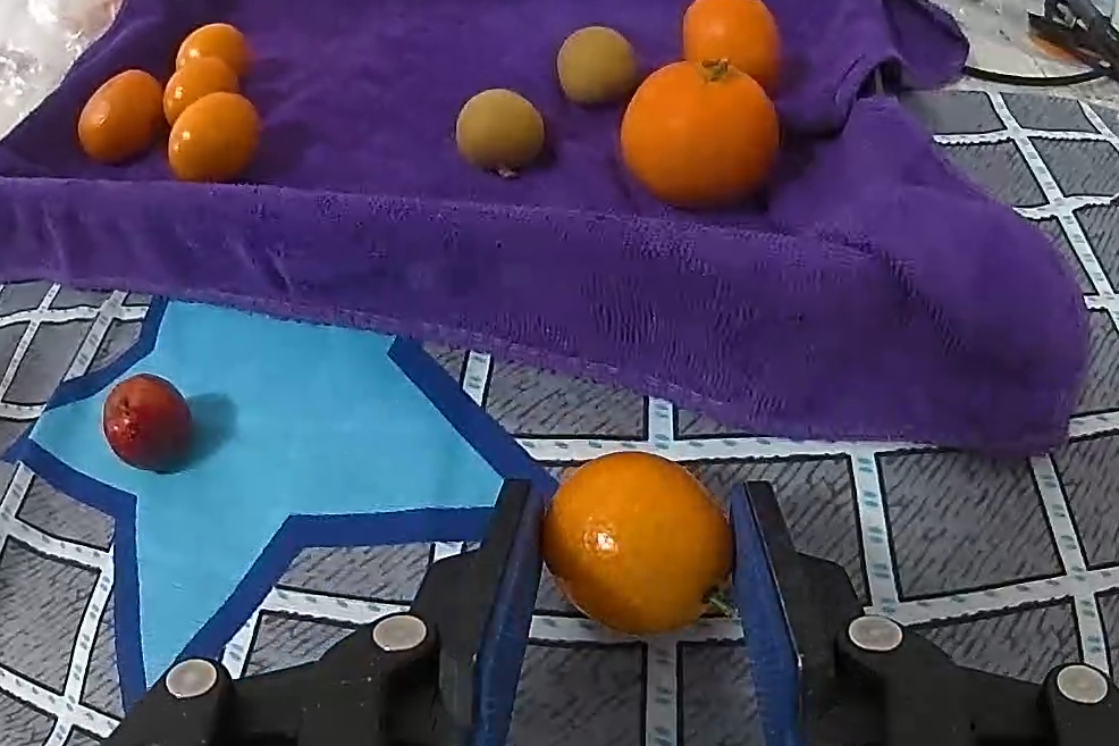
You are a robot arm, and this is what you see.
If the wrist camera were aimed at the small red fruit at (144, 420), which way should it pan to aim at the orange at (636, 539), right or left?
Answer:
right
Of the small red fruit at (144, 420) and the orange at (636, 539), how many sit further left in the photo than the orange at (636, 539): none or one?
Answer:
one
